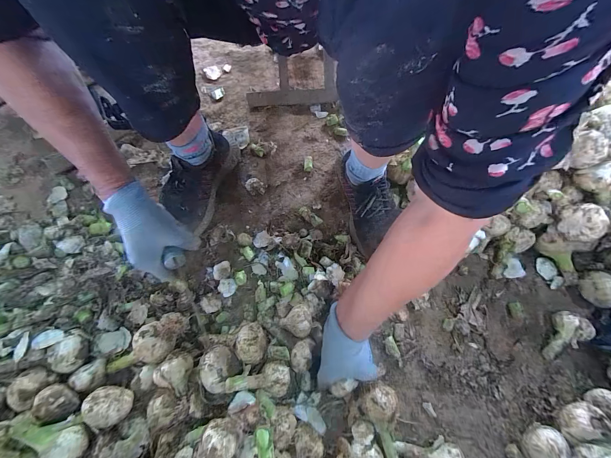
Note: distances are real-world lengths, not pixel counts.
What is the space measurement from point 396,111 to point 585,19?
0.436ft

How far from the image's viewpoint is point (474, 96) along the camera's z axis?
153 millimetres

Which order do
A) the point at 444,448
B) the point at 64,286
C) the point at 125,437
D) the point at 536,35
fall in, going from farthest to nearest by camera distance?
the point at 64,286
the point at 444,448
the point at 125,437
the point at 536,35

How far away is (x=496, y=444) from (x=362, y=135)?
1.650ft

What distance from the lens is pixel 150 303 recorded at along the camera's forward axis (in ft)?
1.450

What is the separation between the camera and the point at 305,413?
0.380 m

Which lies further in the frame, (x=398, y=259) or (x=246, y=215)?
(x=246, y=215)

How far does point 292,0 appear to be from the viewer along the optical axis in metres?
0.245

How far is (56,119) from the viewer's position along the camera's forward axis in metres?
0.280

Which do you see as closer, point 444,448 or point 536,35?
point 536,35

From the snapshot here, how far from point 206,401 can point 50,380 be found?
22.8 centimetres

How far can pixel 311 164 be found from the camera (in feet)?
1.787

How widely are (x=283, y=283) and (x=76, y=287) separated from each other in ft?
1.102

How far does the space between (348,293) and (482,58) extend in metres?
0.264

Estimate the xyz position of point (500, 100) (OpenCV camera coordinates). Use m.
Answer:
(0.109, -0.072, 0.145)

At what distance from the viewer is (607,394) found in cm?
39.0

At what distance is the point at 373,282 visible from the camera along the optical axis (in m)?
0.287

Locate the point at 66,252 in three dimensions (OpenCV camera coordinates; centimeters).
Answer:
(-41.5, 4.1, 44.8)

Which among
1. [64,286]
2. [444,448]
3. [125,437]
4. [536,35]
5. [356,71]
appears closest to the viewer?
[536,35]

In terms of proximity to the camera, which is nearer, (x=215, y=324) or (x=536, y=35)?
(x=536, y=35)

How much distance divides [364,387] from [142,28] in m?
0.498

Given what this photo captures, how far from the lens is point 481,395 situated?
0.419 m

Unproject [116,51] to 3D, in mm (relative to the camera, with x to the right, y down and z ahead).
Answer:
(-164, -154, 225)
